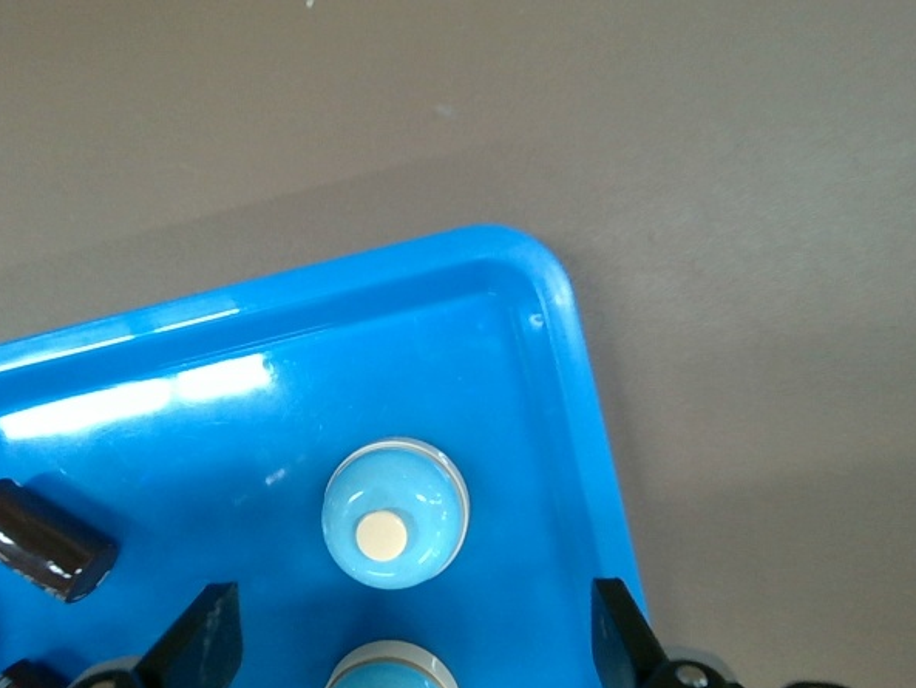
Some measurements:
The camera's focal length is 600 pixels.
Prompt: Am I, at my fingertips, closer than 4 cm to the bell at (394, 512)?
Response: no

